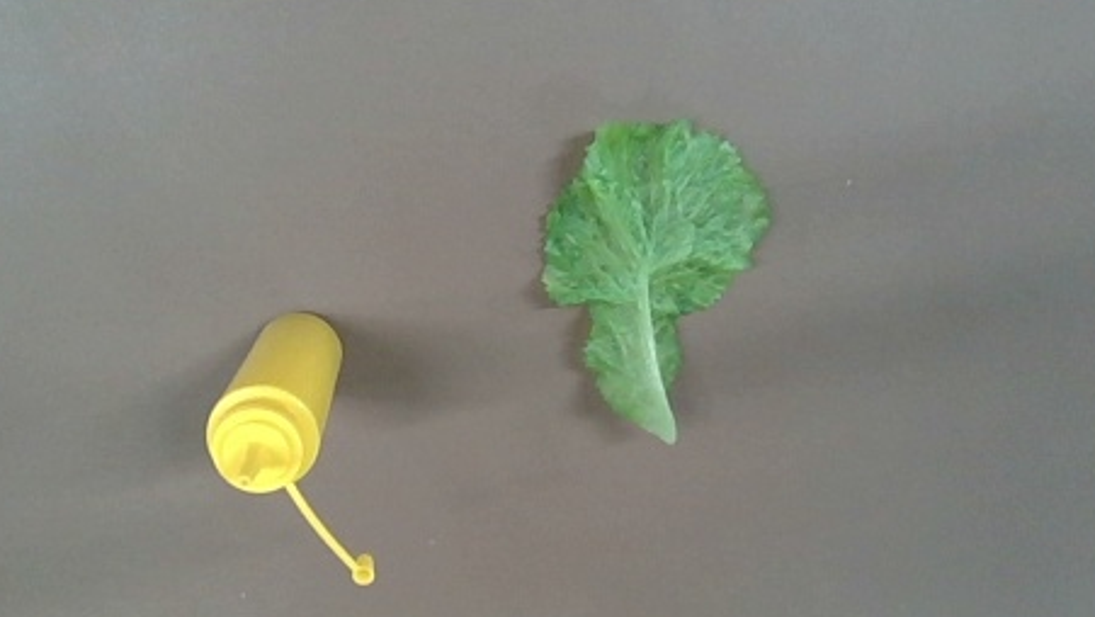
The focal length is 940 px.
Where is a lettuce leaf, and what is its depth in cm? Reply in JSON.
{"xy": [661, 214], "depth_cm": 49.5}
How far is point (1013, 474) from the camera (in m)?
0.583
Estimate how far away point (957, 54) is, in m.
0.496
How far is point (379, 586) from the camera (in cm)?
58.2
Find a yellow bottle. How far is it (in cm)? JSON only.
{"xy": [268, 416], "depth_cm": 38.6}
